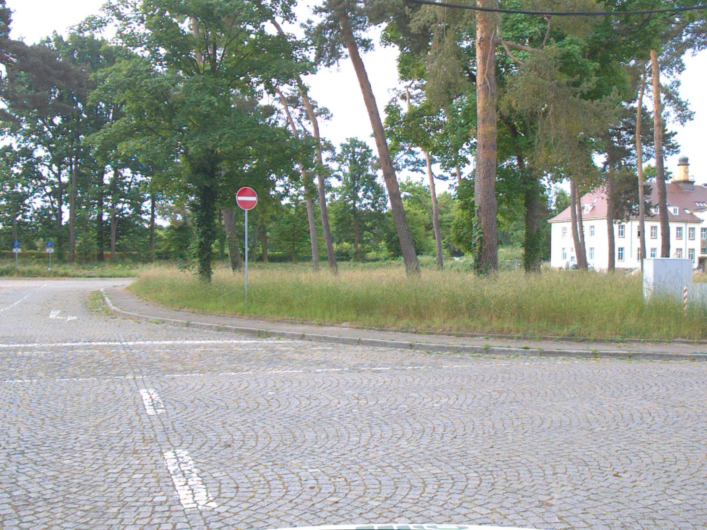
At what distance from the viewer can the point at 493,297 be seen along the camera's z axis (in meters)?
15.6

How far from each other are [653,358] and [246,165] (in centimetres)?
1842

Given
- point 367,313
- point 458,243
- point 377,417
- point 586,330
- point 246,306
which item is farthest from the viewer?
point 458,243

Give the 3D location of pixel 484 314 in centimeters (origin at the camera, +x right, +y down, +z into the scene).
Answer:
(285, 103, 1554)

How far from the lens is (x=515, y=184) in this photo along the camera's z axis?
25740 mm

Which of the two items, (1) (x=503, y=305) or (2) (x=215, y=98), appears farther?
(2) (x=215, y=98)

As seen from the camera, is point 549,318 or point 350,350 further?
point 549,318

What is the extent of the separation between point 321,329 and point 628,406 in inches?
356

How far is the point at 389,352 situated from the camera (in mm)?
13034

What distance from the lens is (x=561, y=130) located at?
51.4 feet

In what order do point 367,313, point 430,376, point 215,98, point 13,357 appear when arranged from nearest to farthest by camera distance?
point 430,376 < point 13,357 < point 367,313 < point 215,98

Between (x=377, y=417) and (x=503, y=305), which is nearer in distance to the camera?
(x=377, y=417)

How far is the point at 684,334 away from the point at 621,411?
7507mm

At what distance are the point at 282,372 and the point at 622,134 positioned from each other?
61353 mm

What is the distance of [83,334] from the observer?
49.2 ft

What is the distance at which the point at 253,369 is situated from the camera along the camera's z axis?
410 inches

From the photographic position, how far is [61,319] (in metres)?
18.8

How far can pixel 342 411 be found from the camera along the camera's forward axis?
7410 mm

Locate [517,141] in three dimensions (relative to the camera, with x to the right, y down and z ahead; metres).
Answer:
(5.90, -4.25, 25.56)

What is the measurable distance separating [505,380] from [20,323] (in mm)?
12978

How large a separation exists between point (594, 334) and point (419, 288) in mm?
4302

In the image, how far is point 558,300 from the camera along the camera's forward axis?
591 inches

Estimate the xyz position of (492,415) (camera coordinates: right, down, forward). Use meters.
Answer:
(1.42, 1.46, 7.25)
